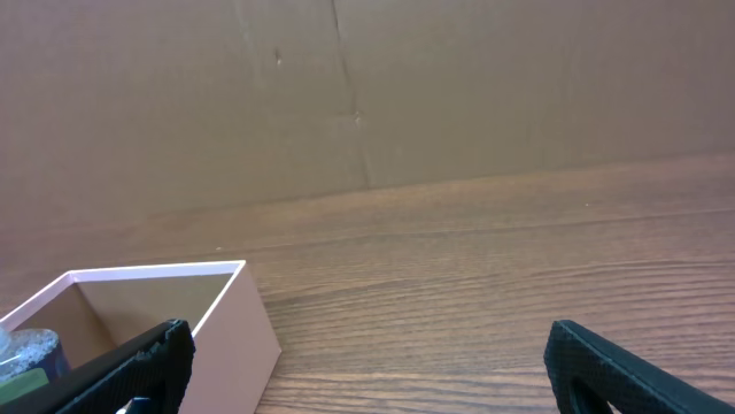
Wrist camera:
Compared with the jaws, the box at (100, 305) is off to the left.
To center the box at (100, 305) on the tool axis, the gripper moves 25.1 cm to the left and 16.0 cm down.
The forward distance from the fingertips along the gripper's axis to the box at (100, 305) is 20.5 cm.
